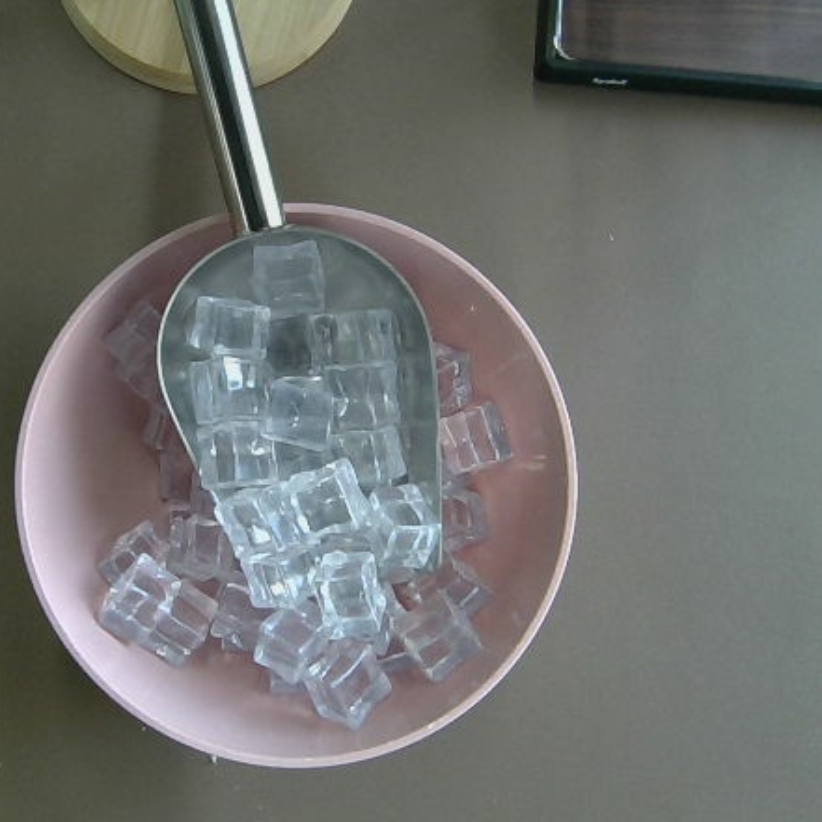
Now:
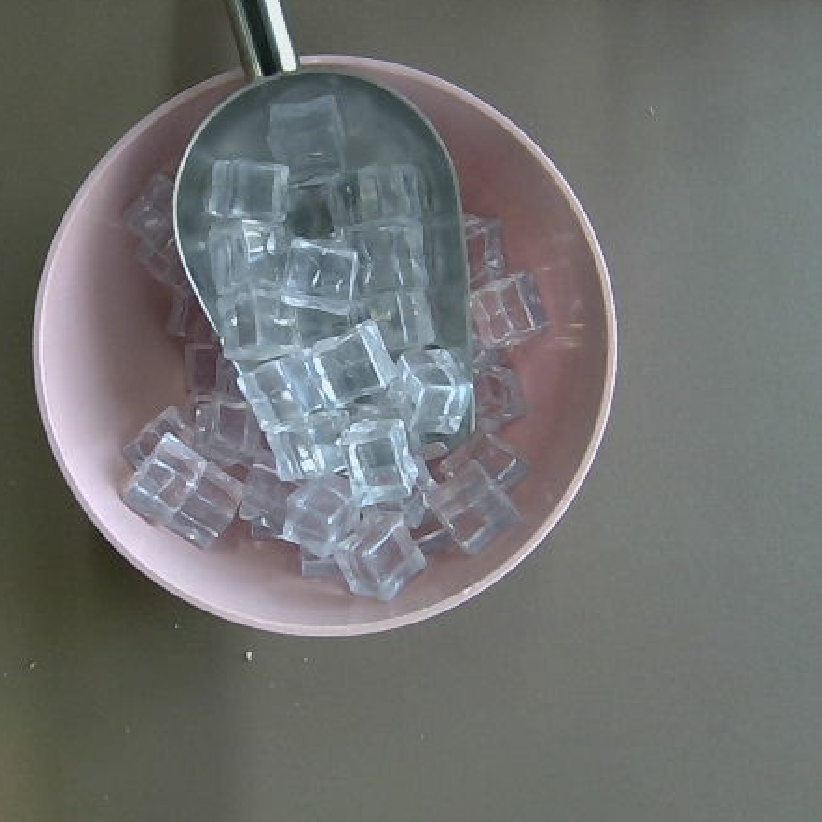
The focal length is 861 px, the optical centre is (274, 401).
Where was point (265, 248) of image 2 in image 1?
[245, 385]
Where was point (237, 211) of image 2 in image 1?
[220, 348]
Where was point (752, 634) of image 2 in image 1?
[698, 744]
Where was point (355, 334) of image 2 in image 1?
[330, 477]
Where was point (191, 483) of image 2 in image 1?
[164, 607]
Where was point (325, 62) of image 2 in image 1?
[307, 212]
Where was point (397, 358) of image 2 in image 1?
[369, 494]
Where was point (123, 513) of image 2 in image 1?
[96, 633]
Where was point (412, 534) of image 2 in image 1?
[379, 658]
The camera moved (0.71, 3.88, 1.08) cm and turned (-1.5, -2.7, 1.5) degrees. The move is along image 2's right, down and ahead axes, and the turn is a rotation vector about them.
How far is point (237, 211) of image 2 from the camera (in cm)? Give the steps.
Same point in image 1: (220, 348)
Lens distortion: small
Without the rotation = (220, 348) rotated by (1.5, 2.7, -1.5) degrees = (259, 326)
Shift in y = 326 − 211 = 115 px
Pixels from centre = 326 − 401 = -75 px
Depth = (focal length × move down − pixels from centre × move ahead) / shift = (861 × 3.88 − (-75) × 1.08) / 115 = (3340.68 − (-81)) / 115 = 3421.68 / 115 = 29.8 cm
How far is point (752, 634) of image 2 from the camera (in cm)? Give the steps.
Same point in image 1: (698, 744)
Lens distortion: small
Without the rotation = (698, 744) rotated by (1.5, 2.7, -1.5) degrees = (754, 714)
Shift in y = 714 − 634 = 80 px
Pixels from centre = 714 − 401 = 313 px
Depth = (focal length × move down − pixels from centre × move ahead) / shift = (861 × 3.88 − 313 × 1.08) / 80 = (3340.68 − 338.04) / 80 = 3002.64 / 80 = 37.5 cm
